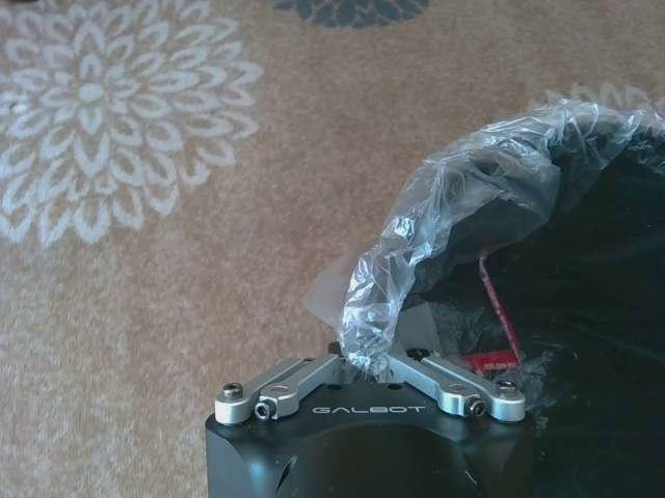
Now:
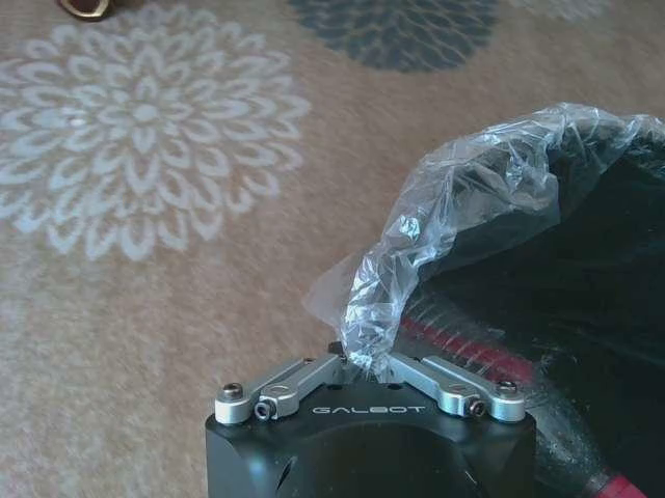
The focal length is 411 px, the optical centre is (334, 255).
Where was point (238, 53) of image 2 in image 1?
[183, 23]
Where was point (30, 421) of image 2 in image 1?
out of view
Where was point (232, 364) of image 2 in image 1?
[198, 337]
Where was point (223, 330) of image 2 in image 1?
[187, 304]
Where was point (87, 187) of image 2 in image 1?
[36, 173]
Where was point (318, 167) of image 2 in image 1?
[274, 132]
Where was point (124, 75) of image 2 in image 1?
[65, 55]
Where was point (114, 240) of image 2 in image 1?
[68, 224]
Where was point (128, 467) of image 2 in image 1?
[99, 447]
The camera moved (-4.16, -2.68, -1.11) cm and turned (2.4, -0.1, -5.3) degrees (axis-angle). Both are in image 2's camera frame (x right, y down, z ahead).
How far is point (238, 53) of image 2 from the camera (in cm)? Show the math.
In image 1: (183, 23)
Lens distortion: small
With the camera's turn undone = (183, 23) rotated by (-2.4, 0.1, 5.3) degrees = (208, 33)
Shift in x = 208 - 238 = -30 px
Pixels from centre = 208 - 334 = -126 px
Depth = (focal length * move right - pixels from centre * move ahead) / shift = (411 * (-4.16) - (-126) * (-1.11)) / (-30) = (-1709.76 - 139.86) / (-30) = -1849.62 / (-30) = 61.7 cm
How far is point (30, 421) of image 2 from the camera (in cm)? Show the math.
In image 1: out of view, so can't triangulate
Estimated depth ~ 39.9 cm
